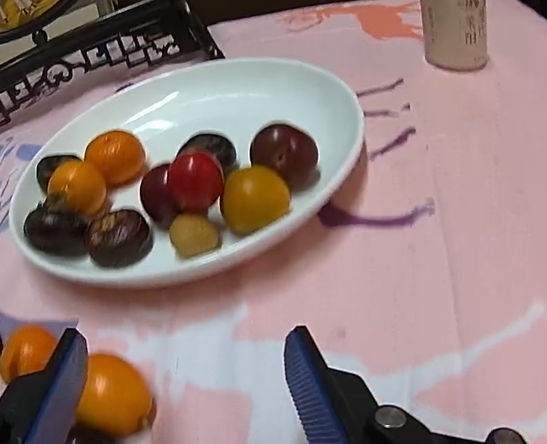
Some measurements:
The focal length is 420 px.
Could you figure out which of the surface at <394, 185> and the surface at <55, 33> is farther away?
The surface at <55, 33>.

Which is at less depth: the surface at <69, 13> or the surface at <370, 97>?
The surface at <370, 97>.

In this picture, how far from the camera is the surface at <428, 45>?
35.9 cm.

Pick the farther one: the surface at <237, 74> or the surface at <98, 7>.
The surface at <98, 7>.

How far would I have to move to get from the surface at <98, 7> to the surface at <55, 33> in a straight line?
17.4 cm.

